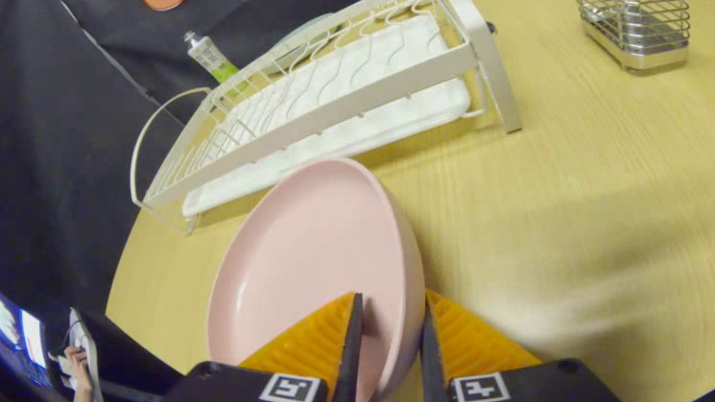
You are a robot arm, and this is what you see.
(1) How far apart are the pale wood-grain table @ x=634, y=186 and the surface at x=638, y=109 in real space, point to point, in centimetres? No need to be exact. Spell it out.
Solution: seven centimetres
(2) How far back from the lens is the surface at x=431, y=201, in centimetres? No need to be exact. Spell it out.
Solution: twenty centimetres
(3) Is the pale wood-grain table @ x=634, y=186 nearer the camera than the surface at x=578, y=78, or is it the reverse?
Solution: the pale wood-grain table @ x=634, y=186
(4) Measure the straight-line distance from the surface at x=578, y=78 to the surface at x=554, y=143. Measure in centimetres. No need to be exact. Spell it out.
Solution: eight centimetres
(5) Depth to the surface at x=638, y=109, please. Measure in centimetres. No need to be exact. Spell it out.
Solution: thirteen centimetres
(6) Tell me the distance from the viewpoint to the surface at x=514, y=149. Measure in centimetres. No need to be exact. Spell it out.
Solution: eighteen centimetres
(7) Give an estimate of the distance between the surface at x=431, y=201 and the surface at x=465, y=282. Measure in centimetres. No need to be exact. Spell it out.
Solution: seven centimetres
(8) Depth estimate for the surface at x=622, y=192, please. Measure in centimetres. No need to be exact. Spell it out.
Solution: twelve centimetres
